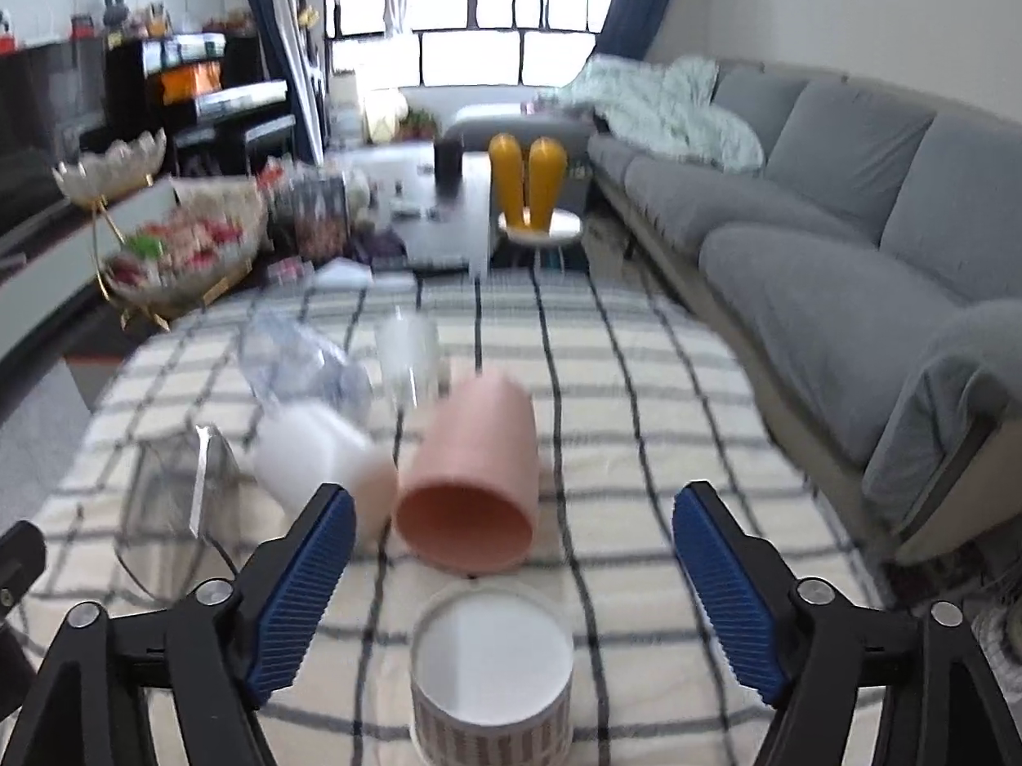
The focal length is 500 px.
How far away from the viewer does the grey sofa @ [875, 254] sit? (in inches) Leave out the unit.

39.7

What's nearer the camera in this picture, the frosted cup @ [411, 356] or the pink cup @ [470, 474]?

pink cup

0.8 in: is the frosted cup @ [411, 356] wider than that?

yes

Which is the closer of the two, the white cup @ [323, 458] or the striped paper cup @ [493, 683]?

striped paper cup

